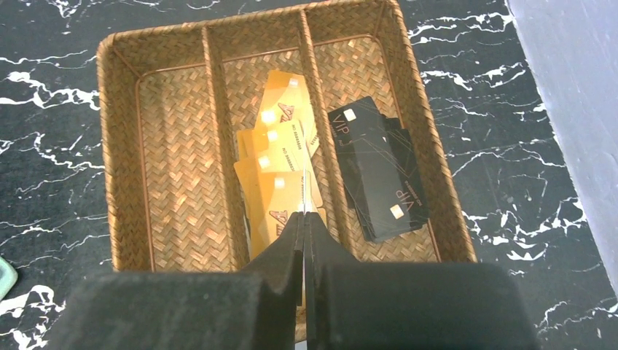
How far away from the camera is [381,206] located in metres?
0.28

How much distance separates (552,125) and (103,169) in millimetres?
442

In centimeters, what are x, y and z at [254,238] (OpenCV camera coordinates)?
(-4.8, 5.2, 27.4)

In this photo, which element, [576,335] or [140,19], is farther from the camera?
[140,19]

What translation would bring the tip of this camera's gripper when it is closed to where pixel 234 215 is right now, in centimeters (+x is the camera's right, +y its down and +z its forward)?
(-5.0, 1.1, 9.5)

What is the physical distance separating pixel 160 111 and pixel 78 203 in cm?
11.3

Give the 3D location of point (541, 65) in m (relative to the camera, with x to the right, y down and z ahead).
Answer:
(0.236, -0.114, 0.318)

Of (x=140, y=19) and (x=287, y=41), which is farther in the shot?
(x=140, y=19)

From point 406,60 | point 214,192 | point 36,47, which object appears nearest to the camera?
point 406,60

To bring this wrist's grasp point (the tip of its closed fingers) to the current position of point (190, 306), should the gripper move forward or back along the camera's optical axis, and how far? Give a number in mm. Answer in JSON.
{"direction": "back", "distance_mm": 118}

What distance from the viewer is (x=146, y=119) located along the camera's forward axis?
12.00 inches

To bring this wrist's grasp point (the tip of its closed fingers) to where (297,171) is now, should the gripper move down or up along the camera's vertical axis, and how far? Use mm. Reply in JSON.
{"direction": "up", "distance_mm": 24}

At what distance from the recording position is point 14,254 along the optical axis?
0.28 metres

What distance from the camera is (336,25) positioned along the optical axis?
11.79 inches

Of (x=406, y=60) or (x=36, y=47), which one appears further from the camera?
(x=36, y=47)

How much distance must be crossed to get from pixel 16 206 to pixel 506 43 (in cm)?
51.0

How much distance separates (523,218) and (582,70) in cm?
14.1

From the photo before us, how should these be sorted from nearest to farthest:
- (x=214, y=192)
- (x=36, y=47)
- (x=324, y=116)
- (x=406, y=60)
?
1. (x=324, y=116)
2. (x=406, y=60)
3. (x=214, y=192)
4. (x=36, y=47)

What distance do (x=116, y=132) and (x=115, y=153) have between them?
0.067ft

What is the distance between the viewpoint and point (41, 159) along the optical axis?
29.8cm

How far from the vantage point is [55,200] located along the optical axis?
289mm

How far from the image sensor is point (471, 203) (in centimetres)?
29.5

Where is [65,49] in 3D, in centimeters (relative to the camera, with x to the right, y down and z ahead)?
(-25.3, -13.4, 32.3)

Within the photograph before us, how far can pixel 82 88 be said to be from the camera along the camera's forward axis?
31.4cm

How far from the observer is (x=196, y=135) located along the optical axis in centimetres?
30.3

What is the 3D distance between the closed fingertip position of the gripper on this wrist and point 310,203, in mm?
128

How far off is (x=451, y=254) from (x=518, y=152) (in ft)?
0.44
